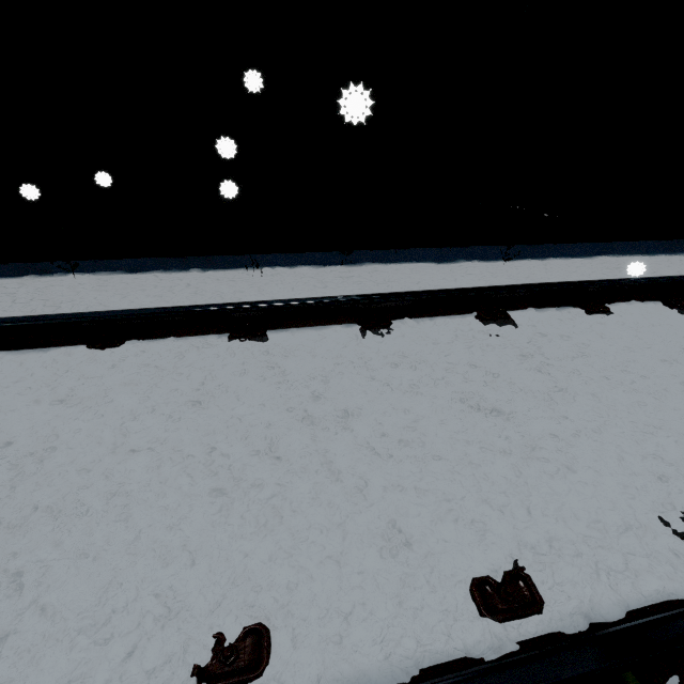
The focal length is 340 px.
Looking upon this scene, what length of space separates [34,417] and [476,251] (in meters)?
4.40

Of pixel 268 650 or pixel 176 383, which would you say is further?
pixel 176 383

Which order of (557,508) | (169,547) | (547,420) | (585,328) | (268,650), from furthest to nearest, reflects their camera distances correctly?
(585,328) → (547,420) → (557,508) → (169,547) → (268,650)

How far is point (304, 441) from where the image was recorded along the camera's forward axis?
1.70 meters

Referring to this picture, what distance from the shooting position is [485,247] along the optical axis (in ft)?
14.6

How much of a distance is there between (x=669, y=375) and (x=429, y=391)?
1640mm

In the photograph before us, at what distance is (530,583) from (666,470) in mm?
993

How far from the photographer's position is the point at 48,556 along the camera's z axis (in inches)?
48.6

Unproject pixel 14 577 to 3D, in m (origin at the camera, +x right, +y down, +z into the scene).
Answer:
(-1.11, 0.80, 1.16)

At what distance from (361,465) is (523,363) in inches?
54.6

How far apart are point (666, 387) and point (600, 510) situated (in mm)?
1248

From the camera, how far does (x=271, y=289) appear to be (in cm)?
296

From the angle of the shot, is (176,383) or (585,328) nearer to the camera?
(176,383)

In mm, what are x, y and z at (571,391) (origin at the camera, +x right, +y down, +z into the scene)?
(1376, 298, 2053)

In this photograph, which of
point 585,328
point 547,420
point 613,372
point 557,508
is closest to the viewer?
point 557,508

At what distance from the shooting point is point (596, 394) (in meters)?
2.08

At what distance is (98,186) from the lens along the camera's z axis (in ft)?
12.6

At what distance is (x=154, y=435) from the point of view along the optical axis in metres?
1.71

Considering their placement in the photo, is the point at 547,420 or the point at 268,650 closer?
the point at 268,650

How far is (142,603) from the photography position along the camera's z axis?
1121mm

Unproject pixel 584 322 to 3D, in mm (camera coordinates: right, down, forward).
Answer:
(1912, -156, 2701)

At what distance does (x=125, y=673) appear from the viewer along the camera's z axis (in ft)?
3.23

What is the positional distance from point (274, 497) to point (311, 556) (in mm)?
292
